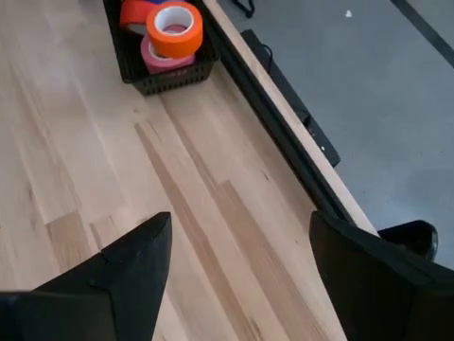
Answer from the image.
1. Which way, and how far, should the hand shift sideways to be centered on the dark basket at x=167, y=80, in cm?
6.8 to the left
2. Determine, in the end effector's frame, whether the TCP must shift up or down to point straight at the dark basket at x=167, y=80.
up
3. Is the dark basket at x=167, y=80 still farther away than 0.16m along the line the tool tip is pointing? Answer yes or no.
Yes
